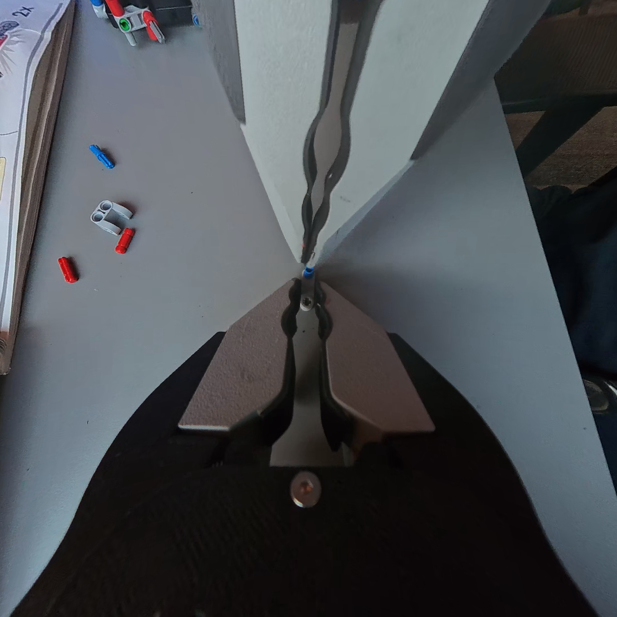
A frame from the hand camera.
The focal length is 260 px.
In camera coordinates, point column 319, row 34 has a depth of 67mm.
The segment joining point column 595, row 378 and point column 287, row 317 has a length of 220mm.
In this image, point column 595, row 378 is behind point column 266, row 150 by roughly 88mm.
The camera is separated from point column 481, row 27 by 63mm.
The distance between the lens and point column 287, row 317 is 104mm.
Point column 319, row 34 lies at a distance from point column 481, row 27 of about 40mm.
